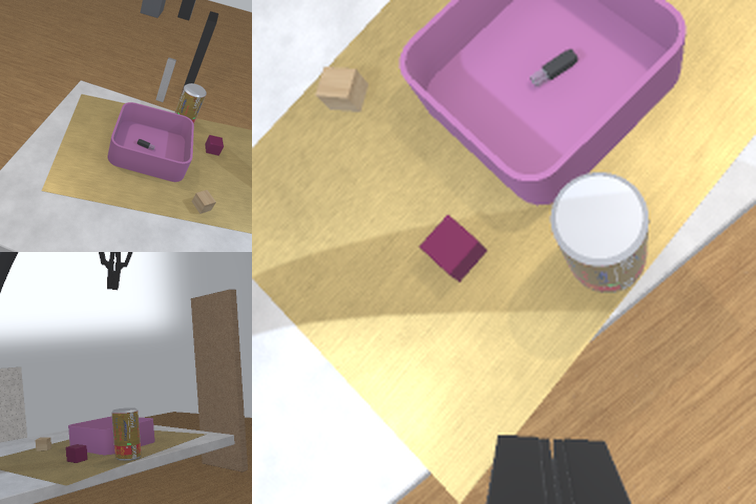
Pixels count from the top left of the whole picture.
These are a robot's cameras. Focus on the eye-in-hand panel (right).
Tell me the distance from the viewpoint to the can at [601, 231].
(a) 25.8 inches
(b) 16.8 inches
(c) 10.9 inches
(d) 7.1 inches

b

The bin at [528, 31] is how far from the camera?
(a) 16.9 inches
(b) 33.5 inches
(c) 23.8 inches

c

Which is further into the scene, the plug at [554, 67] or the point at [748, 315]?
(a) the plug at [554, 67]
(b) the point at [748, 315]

b

